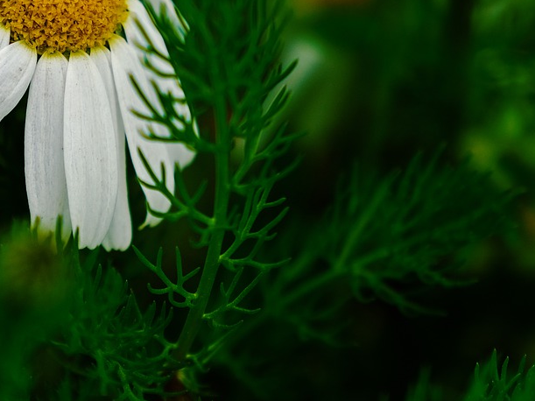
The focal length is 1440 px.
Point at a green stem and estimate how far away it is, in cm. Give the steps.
Position in the image: (214, 241)
Edge pixels: (180, 362), (223, 104)
Apparent span = sqrt((223 - 180)**2 + (362 - 104)**2) = 262 px
True span ~ 1.8 cm
Distance from the camera = focal length * true span / apparent span = 1440 * 1.8 / 262 = 9.9 cm
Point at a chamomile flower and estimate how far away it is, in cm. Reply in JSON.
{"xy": [0, 46], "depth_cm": 10.5}
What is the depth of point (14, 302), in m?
0.081
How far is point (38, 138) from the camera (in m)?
0.102
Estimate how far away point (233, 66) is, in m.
0.099
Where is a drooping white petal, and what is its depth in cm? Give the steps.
Position in the image: (121, 201)
Edge pixels: (105, 51), (123, 249)
Apparent span = sqrt((123 - 105)**2 + (249 - 51)**2) = 199 px
True span ~ 1.4 cm
Distance from the camera = focal length * true span / apparent span = 1440 * 1.4 / 199 = 10.1 cm
